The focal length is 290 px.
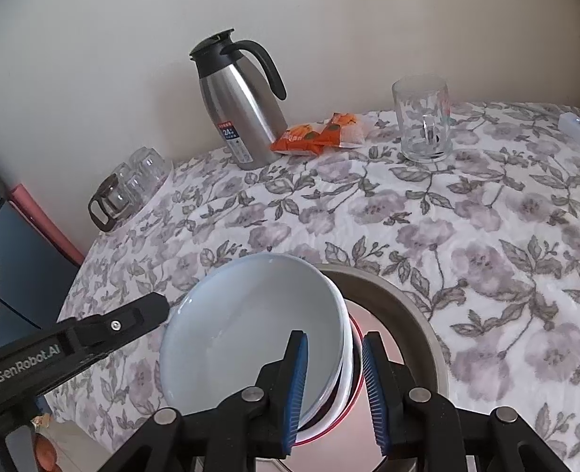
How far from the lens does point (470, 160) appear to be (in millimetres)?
357

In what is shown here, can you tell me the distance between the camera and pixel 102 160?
84.1 centimetres

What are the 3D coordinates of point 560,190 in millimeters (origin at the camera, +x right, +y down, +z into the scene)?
(358, -75, 261)

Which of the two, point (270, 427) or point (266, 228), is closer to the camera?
point (270, 427)

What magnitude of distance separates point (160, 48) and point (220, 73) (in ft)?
0.912

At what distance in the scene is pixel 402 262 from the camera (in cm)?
30.4

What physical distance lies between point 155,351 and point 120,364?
9.3 centimetres

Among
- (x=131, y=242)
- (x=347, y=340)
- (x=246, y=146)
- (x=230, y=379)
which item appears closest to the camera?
(x=347, y=340)

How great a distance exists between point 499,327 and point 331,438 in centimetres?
18.5

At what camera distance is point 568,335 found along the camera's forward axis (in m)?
0.166

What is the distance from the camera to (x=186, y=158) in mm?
786

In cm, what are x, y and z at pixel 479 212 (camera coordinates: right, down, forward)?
(22.7, -3.4, 29.9)

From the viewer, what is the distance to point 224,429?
62 millimetres

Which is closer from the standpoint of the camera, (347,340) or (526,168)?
(347,340)

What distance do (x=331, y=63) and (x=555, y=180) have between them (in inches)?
18.20

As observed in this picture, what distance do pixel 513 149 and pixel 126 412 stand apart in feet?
2.317

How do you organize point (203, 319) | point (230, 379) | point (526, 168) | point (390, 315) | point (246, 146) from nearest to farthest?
1. point (230, 379)
2. point (203, 319)
3. point (390, 315)
4. point (526, 168)
5. point (246, 146)

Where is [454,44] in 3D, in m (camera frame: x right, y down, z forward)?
(0.297, -0.386, 0.408)

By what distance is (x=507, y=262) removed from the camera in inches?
9.66

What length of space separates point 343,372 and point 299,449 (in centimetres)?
12.3

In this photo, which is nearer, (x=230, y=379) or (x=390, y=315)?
(x=230, y=379)

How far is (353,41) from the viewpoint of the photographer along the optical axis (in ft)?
1.542

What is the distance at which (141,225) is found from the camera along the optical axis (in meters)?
0.634
